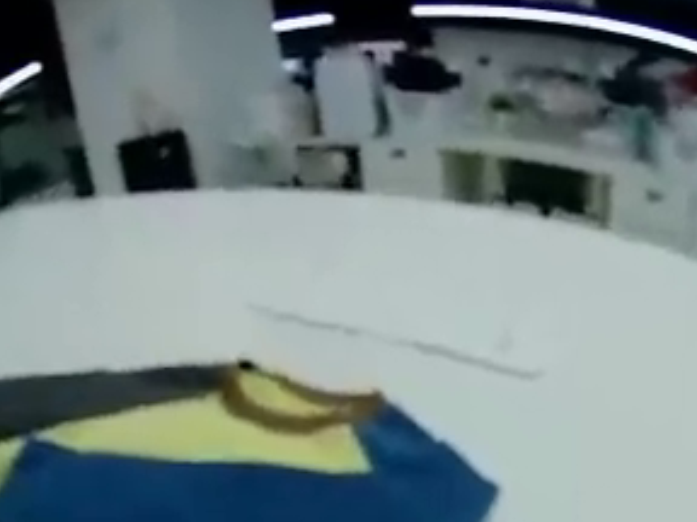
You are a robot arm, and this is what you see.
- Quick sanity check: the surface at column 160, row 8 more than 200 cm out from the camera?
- yes
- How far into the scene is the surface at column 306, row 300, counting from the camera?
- 57.5 cm
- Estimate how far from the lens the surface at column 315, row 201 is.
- 109.8 cm
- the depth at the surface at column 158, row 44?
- 264.8 cm
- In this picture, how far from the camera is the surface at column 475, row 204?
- 288.7 cm
